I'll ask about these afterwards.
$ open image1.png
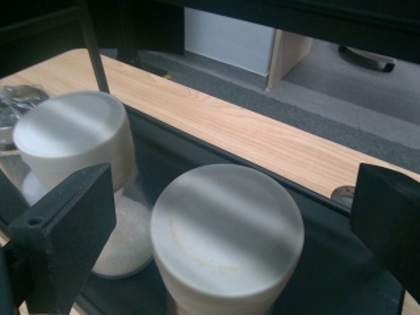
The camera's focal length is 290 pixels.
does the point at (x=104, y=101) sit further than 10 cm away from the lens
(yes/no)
Yes.
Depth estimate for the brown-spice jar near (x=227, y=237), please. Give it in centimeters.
12.2
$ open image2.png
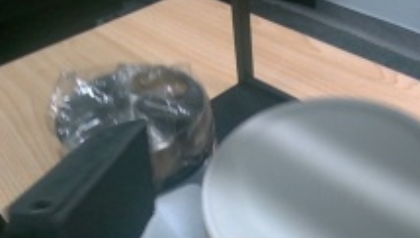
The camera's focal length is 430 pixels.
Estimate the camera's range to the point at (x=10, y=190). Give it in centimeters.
34.3
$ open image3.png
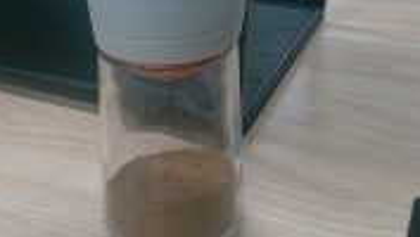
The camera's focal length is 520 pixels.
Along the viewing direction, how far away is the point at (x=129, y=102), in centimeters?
17.2
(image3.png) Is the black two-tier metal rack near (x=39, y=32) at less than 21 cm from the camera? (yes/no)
No.
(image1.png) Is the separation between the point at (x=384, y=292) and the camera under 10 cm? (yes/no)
No.
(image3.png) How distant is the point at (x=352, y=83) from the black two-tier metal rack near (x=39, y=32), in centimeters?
23.0
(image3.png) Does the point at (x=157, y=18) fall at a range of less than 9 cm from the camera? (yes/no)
No.
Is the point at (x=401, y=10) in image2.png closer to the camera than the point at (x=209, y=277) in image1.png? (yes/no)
No.
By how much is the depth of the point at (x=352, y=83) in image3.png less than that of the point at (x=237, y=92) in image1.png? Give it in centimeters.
135.1
